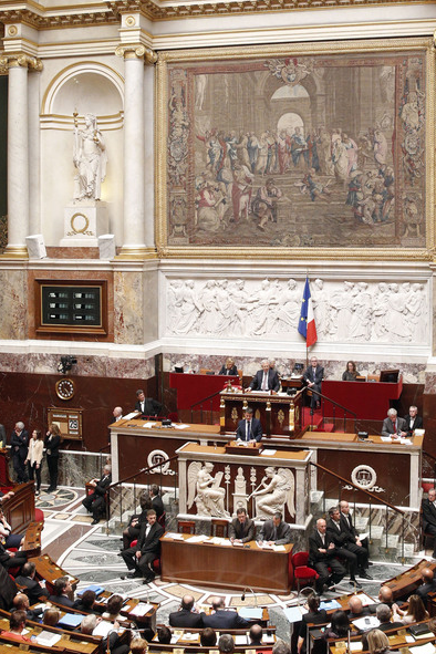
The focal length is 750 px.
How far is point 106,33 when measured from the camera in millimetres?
19066

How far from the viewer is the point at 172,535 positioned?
1317 cm

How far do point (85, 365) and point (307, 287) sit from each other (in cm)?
574

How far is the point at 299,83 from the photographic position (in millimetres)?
17741

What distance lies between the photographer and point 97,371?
61.0ft

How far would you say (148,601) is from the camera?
12095mm

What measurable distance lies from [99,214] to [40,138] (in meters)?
2.67

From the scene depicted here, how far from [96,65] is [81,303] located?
6.26 m

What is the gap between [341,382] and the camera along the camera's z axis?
16.8 m

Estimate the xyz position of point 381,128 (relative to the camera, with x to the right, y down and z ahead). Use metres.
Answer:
(3.87, -4.70, 17.22)

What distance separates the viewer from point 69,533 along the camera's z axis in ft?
49.6

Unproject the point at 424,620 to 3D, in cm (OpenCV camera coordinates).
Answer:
(244, 344, 897)

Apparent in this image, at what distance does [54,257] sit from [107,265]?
1.91 m

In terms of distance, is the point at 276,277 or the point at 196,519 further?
the point at 276,277

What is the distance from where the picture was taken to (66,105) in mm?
20034

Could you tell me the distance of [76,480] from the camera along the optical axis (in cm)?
1873

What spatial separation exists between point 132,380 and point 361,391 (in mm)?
5485

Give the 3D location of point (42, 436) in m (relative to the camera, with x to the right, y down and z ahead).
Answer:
(-4.29, 2.66, 19.09)

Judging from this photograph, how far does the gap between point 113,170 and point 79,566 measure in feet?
33.8

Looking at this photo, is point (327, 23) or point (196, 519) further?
point (327, 23)

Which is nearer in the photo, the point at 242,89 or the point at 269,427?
the point at 269,427
